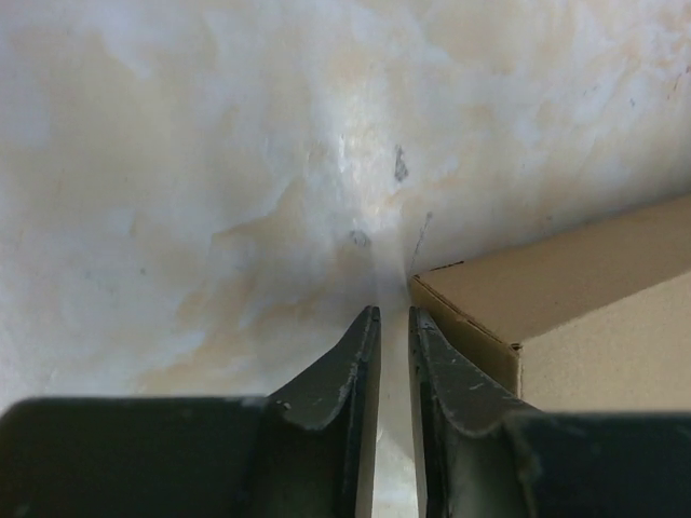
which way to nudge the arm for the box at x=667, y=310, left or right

right

